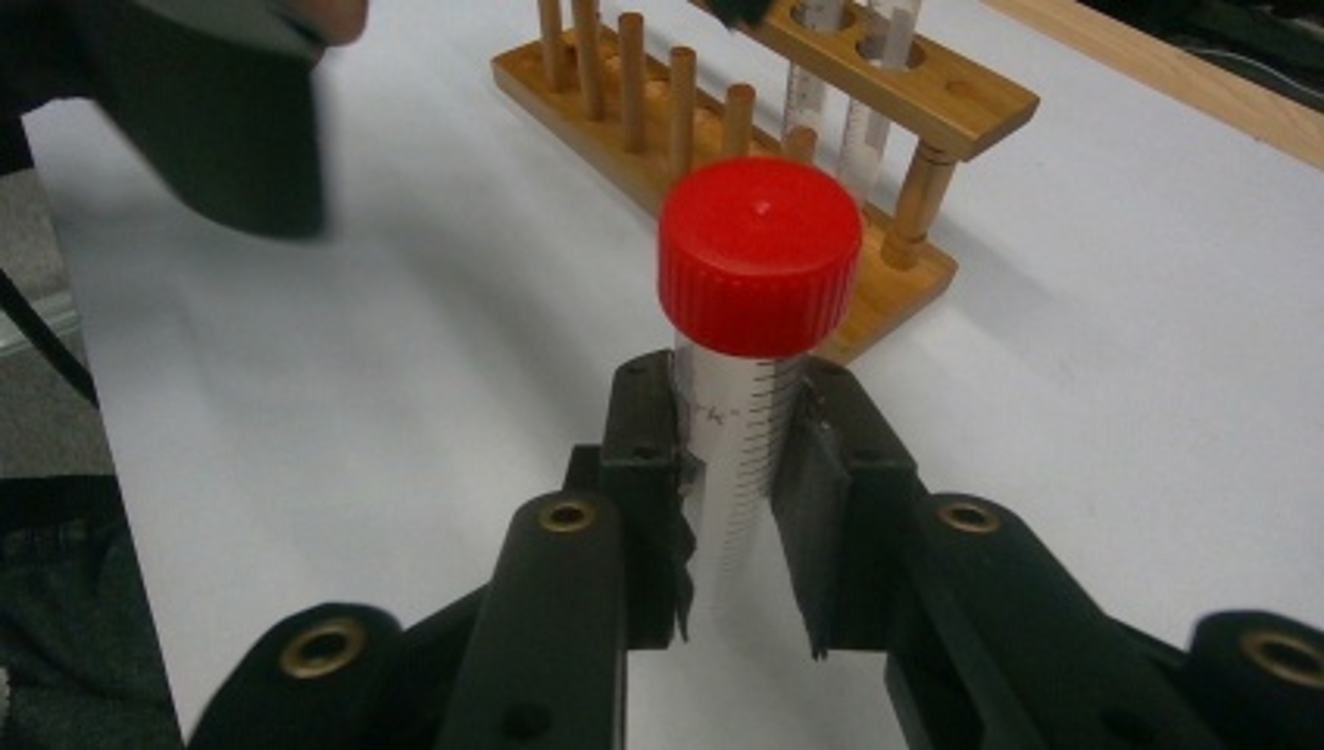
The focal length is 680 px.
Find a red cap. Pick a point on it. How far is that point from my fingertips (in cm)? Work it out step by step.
Where the fingertips would meet: at (714, 413), depth ≈ 11.2 cm
Red cap: at (760, 226), depth ≈ 5.7 cm
Forward = object depth - fingertip depth = 5.7 - 11.2 = -5.5 cm
Right of the fingertips ≈ -0.1 cm
Down from the fingertips ≈ -1.9 cm
Distance = √(forward² + right² + down²) = √((-5.5)² + (-0.1)² + (-1.9)²) = 5.8 cm
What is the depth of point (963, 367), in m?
0.253
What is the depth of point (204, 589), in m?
0.197
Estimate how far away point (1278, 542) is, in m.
0.213
